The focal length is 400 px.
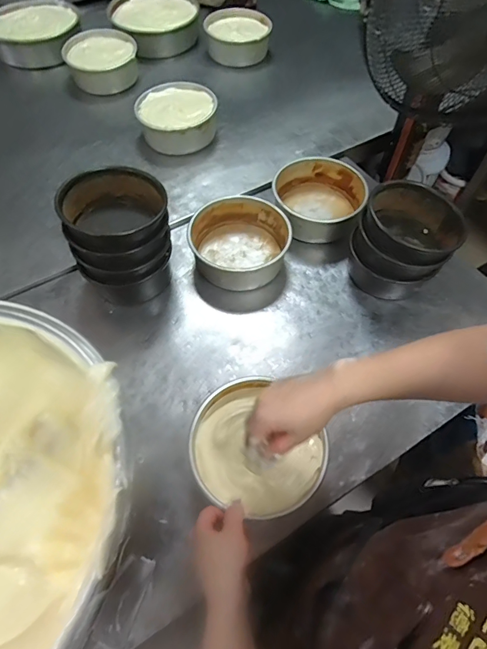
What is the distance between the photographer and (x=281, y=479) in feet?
1.735

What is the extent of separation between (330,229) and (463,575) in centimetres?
66.9

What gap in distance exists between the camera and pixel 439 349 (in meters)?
0.398

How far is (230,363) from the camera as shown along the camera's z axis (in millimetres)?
684

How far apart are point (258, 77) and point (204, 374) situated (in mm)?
879

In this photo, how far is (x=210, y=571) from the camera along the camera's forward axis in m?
0.422

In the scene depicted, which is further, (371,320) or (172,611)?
(371,320)

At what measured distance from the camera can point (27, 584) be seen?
40.9 centimetres

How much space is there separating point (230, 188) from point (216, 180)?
4.3 centimetres

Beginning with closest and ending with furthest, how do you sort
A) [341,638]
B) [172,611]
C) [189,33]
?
[341,638] → [172,611] → [189,33]

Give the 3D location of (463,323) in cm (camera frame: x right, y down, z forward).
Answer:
(40.2, -0.2, 73.4)

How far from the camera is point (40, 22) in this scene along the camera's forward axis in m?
1.093

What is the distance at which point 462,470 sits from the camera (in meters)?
0.798

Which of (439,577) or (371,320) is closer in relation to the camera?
(439,577)

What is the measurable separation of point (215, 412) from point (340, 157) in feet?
2.357

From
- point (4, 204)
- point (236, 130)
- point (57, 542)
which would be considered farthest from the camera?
point (236, 130)

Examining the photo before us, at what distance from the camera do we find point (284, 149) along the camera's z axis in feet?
3.127

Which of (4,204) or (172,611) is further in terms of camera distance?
(4,204)

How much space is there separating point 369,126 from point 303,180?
0.889 feet

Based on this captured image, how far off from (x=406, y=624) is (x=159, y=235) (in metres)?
0.598

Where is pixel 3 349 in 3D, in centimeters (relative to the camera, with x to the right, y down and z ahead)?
(-24.9, 2.6, 41.7)

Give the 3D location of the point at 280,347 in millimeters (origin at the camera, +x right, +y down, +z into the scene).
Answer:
(63, 39, 693)

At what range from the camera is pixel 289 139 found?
0.974 metres
